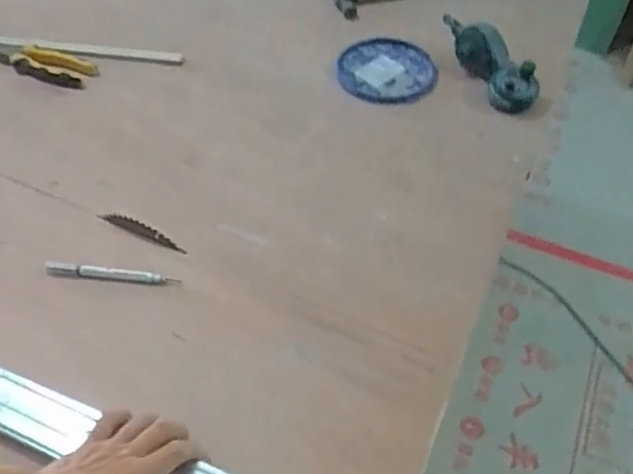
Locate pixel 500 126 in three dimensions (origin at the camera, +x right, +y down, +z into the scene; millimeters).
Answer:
(269, -162, 873)

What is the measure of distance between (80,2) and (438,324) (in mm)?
965

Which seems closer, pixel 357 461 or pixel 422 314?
pixel 357 461

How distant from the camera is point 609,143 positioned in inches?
83.72

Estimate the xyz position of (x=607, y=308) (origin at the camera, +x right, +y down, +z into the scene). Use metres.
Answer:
(0.734, 0.181, 1.502)

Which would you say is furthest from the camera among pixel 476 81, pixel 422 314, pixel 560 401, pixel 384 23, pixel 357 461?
pixel 560 401

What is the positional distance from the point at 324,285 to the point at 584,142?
1.808 meters

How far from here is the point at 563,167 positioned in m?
2.203

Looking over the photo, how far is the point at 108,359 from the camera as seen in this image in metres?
0.634

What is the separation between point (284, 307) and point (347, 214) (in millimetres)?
164

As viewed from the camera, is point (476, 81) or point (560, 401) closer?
point (476, 81)

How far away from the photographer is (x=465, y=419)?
1.359 m

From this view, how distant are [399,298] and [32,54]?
27.41 inches

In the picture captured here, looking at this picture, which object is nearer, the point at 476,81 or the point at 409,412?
the point at 409,412

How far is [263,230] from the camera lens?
29.15 inches

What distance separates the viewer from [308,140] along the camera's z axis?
85.8 cm

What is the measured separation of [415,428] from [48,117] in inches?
27.13

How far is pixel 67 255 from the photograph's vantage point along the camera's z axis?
2.322 ft

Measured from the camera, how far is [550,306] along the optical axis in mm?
1518

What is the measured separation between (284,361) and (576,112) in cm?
194.4

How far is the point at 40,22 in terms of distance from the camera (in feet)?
3.897

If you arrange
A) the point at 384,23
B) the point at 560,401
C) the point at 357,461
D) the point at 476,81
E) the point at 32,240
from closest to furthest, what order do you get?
the point at 357,461
the point at 32,240
the point at 476,81
the point at 384,23
the point at 560,401

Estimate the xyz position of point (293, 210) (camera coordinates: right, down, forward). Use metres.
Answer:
(-0.030, -0.034, 0.763)
